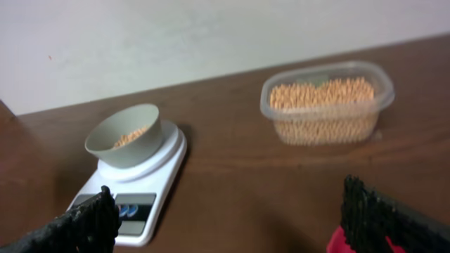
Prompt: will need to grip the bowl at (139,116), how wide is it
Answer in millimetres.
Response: Around 97 mm

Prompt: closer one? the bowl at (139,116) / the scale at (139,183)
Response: The scale

